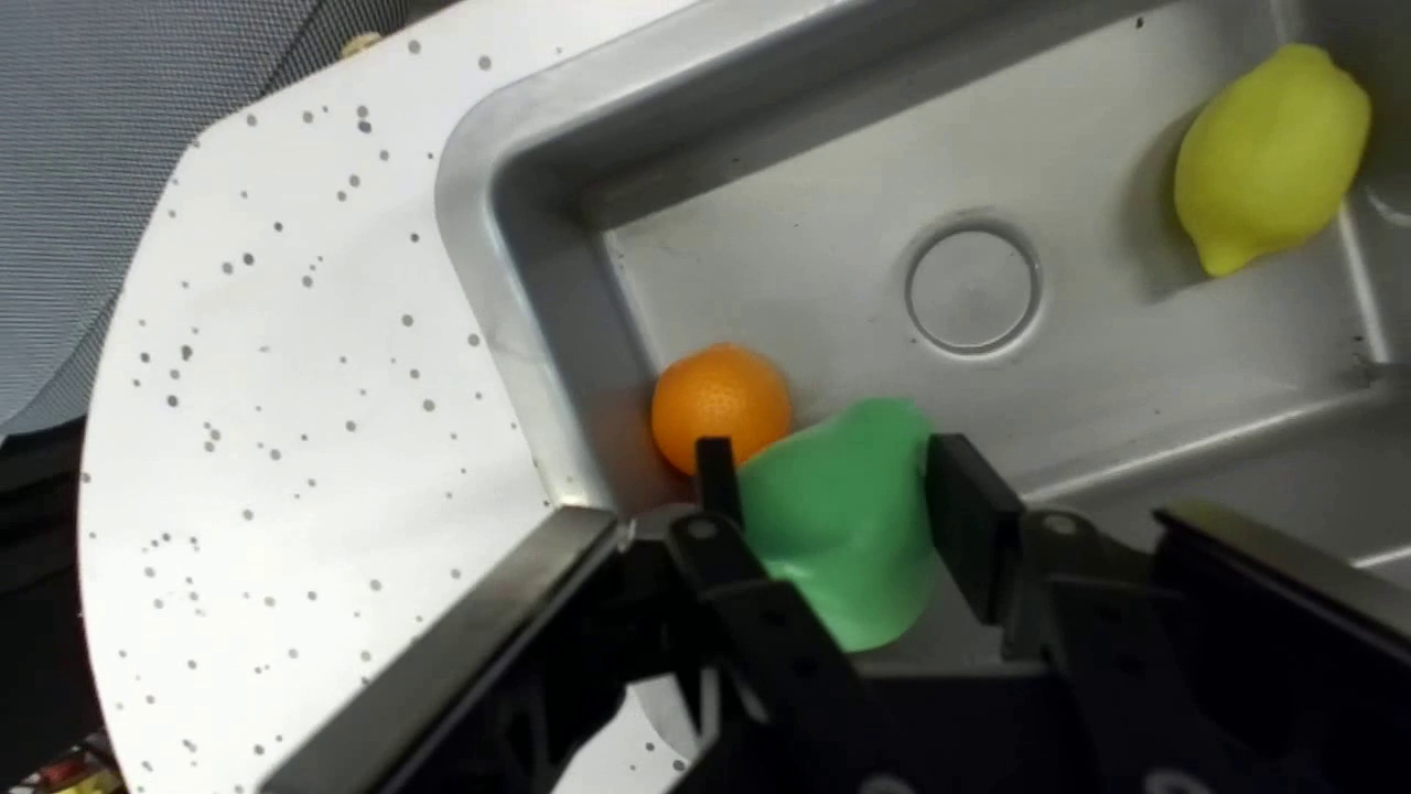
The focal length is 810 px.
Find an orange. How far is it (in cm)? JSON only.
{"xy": [723, 396], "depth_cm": 21.6}
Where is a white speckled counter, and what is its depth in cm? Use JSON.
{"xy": [287, 475], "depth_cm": 21.8}
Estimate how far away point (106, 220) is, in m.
0.317
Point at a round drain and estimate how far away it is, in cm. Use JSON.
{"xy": [972, 286], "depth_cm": 23.3}
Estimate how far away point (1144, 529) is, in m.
0.213
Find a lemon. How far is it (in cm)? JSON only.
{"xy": [1274, 160], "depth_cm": 18.9}
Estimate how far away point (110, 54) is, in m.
0.299
